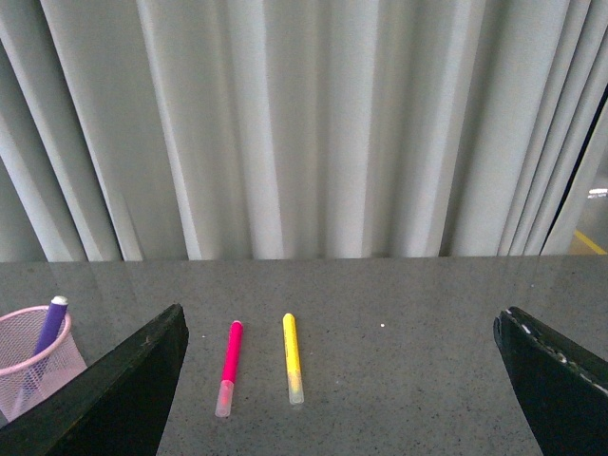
- What's the distance from my viewpoint to the pink pen near (229, 365)? [cm] Number only.
= 44.4
- Need depth of point (460, 323) from the camera. [cm] Number only.
= 51.3
- how far away is point (151, 163) from the camera in this shot
[cm] Number only.
= 63.0
- Point (67, 163) and point (305, 435): which is further from the camera?
= point (67, 163)
- If I'm looking through this camera, how far away is point (325, 157)? [cm] Number only.
= 63.1
